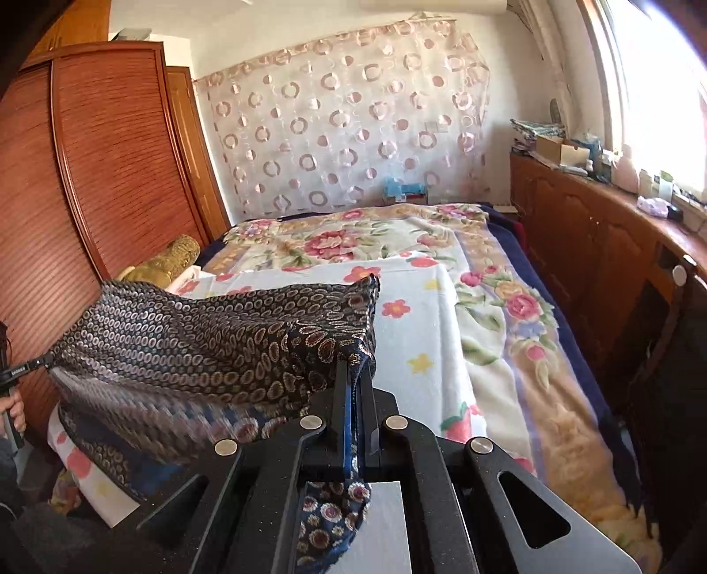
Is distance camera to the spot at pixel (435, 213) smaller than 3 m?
yes

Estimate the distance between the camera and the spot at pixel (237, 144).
Approximately 1.760 m.

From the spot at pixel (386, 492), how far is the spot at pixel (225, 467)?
Roughly 0.162 m.

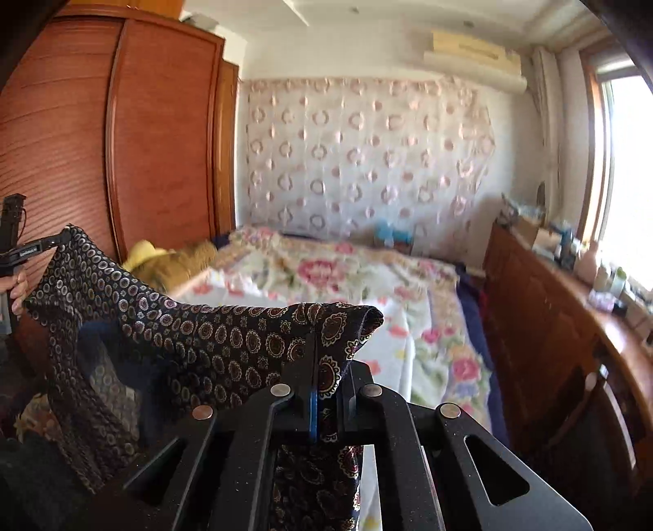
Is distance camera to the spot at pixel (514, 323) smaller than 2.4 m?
yes

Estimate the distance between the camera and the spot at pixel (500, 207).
Approximately 1.609 m.

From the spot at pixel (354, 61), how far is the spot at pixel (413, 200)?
Roughly 1.261 m.

